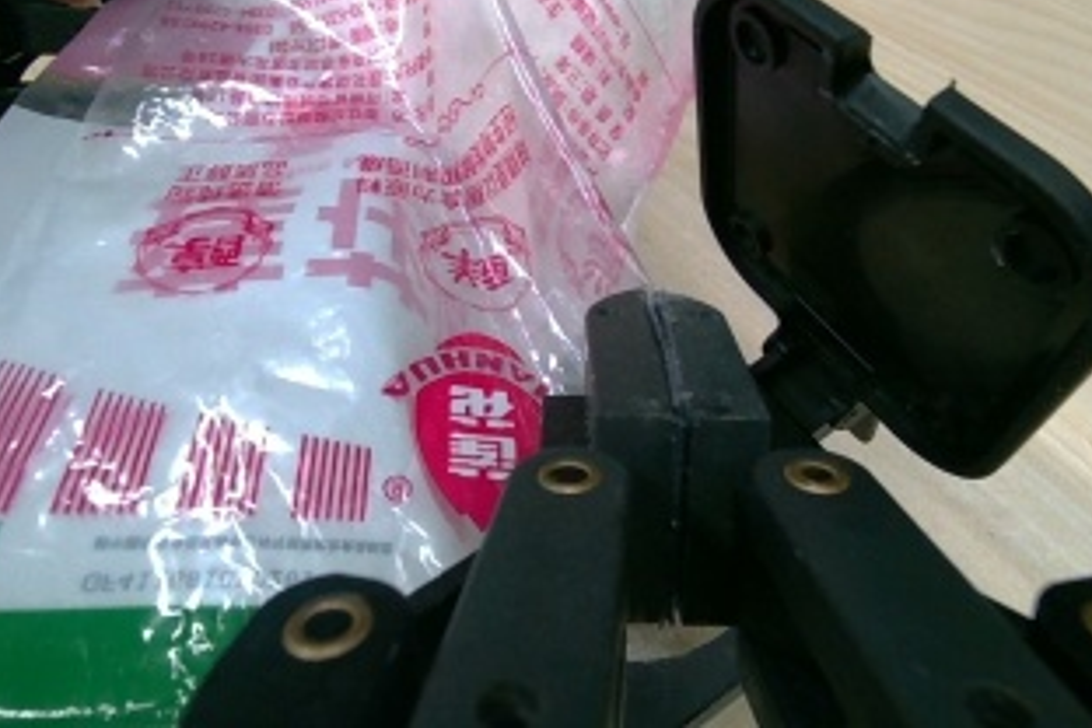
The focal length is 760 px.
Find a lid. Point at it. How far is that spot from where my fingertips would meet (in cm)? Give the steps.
Where the fingertips would meet: at (643, 352), depth ≈ 11.2 cm
Lid: at (922, 243), depth ≈ 10.3 cm
Ahead = object depth - fingertip depth = 10.3 - 11.2 = -0.9 cm
Right of the fingertips ≈ 3.7 cm
Down from the fingertips ≈ -1.5 cm
Straight-line distance = sqrt(ahead^2 + right^2 + down^2) = sqrt((-0.9)^2 + 3.7^2 + (-1.5)^2) = 4.1 cm
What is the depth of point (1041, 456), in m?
0.22
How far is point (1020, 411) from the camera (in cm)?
10.2
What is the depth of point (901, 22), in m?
0.32
